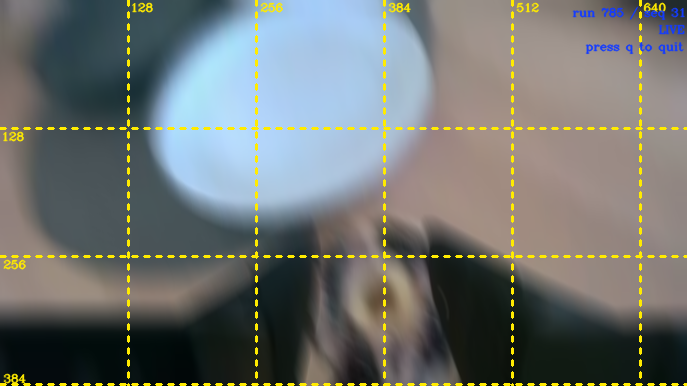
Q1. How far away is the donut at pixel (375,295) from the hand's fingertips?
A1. 8.2 cm

